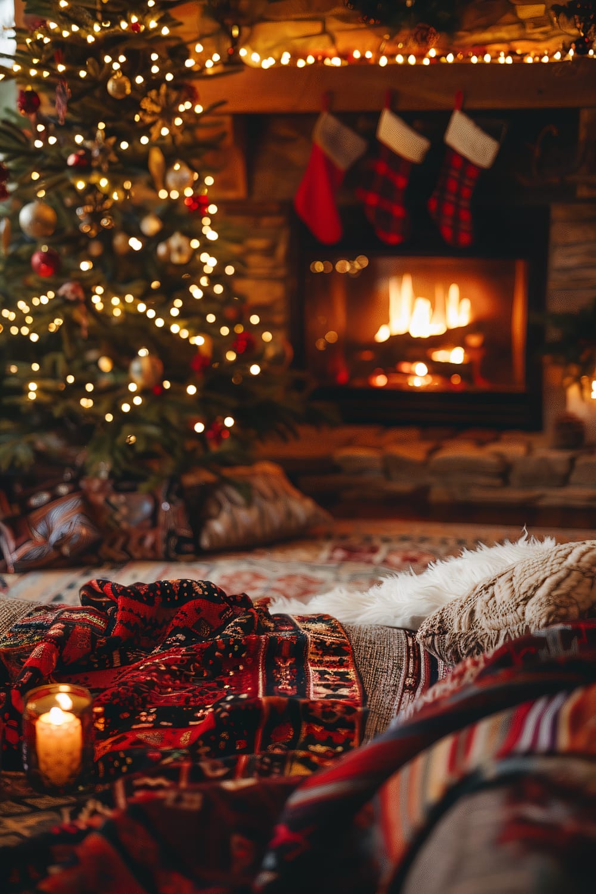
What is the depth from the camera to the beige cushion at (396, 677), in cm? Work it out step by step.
Opposite edges: (364, 626), (364, 743)
Actual size across the line of sight ≈ 19.5 cm
Apparent size = 743 - 626 = 117 px
Focal length ≈ 850 px
Depth = focal length × actual size / apparent size = 850 × 19.5 / 117 = 141.7 cm
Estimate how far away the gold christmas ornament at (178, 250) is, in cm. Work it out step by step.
Opposite edges: (178, 231), (178, 264)
Actual size across the line of sight ≈ 10.9 cm
Apparent size = 264 - 231 = 33 px
Depth = focal length × actual size / apparent size = 850 × 10.9 / 33 = 280.8 cm
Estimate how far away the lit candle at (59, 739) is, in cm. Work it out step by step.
Opposite edges: (57, 693), (61, 787)
Actual size across the line of sight ≈ 12.5 cm
Apparent size = √((61 - 57)² + (787 - 693)²) = 94 px
Depth = focal length × actual size / apparent size = 850 × 12.5 / 94 = 113.0 cm
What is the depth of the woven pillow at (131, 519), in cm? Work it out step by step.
Opposite edges: (83, 480), (194, 553)
Actual size across the line of sight ≈ 44.5 cm
Apparent size = √((194 - 83)² + (553 - 480)²) = 133 px
Depth = focal length × actual size / apparent size = 850 × 44.5 / 133 = 284.4 cm
